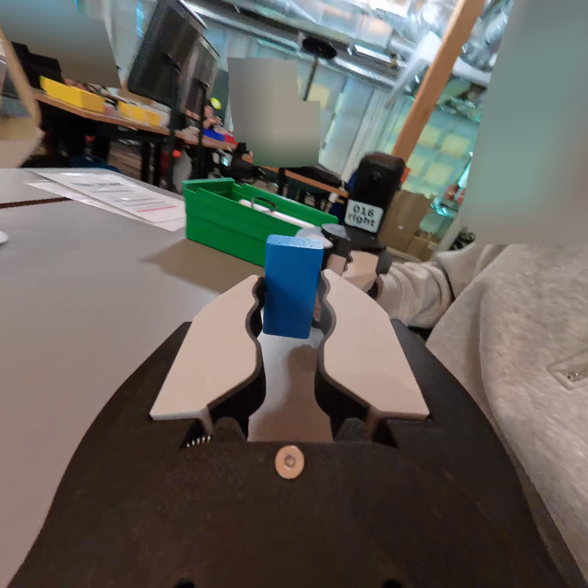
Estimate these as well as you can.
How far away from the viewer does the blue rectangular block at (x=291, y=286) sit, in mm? 136 mm.
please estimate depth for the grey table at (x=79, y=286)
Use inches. 11.2 in.
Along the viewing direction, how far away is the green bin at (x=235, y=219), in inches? 17.1 in.
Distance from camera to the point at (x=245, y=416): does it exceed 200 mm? No.
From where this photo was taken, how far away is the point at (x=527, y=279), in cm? 24.2 cm.
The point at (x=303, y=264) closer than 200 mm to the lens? Yes.
